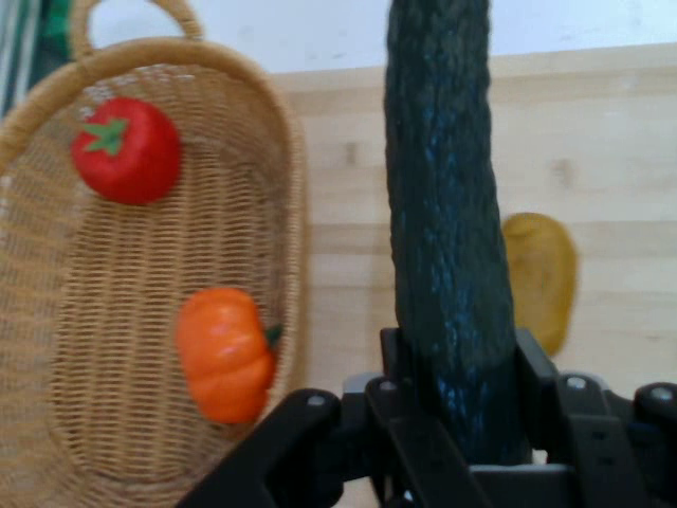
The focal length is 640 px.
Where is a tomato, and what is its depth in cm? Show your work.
Position in the image: (125, 150)
Edges: (96, 191), (164, 114)
Size in pixels = sqrt((164 - 96)^2 + (191 - 114)^2) = 103 px
True size: about 7.4 cm
Distance = focal length * true size / size in pixels = 640 * 7.4 / 103 = 46.0 cm
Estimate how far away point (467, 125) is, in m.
0.158
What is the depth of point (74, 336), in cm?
47.9
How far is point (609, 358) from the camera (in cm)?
38.7
